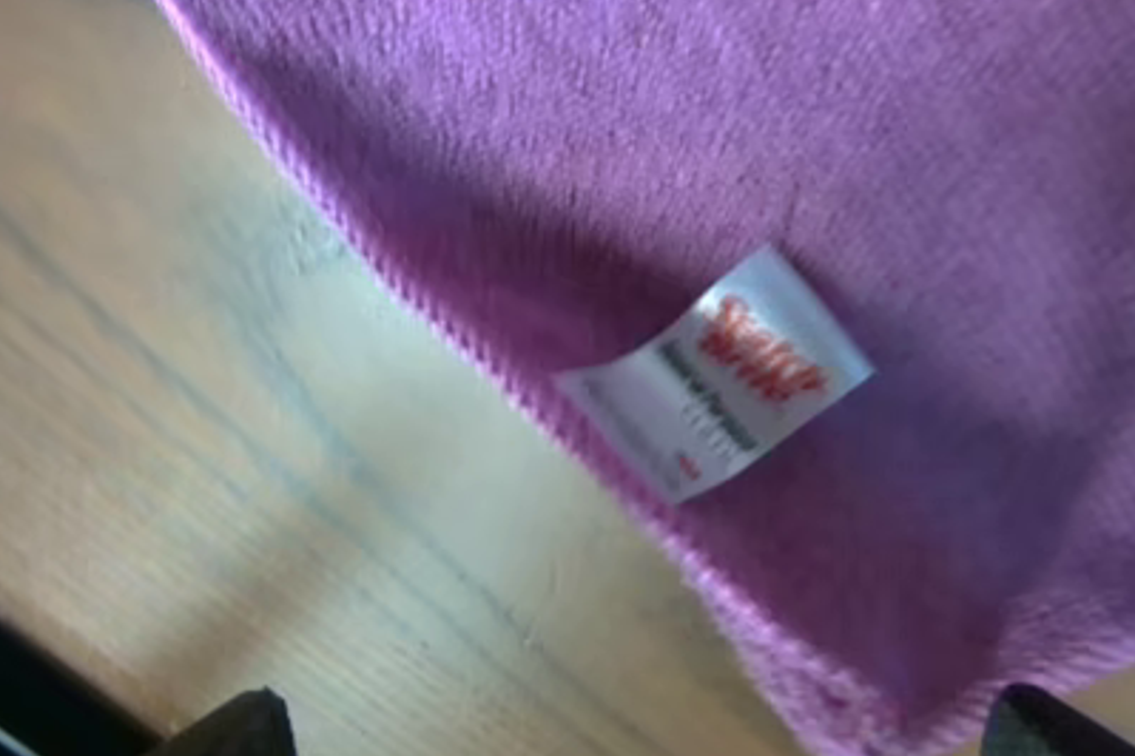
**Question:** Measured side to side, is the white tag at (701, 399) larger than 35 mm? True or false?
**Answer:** false

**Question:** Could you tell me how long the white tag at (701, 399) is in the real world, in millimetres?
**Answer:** 31

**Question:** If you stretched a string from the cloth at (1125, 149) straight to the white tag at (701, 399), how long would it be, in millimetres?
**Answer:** 54

